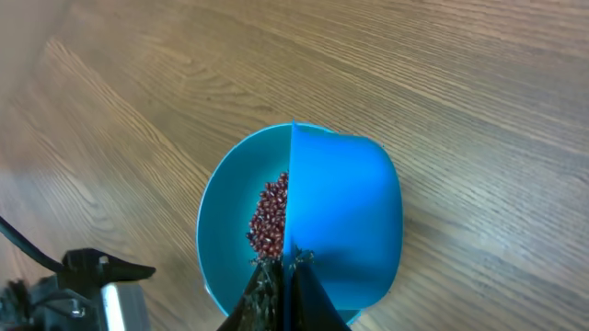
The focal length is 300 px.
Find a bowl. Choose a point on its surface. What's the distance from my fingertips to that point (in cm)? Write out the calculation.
Where the fingertips would meet: pixel (291, 273), depth ≈ 9.5 cm
Bowl: pixel (256, 160), depth ≈ 28.7 cm
Ahead = object depth − fingertip depth = 28.7 − 9.5 = 19.2 cm
Right of the fingertips ≈ -3.4 cm
Down from the fingertips ≈ -3.8 cm
Distance = √(ahead² + right² + down²) = √(19.2² + (-3.4)² + (-3.8)²) = 19.9 cm
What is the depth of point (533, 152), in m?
0.26
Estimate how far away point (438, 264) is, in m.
0.27
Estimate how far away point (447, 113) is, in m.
0.30
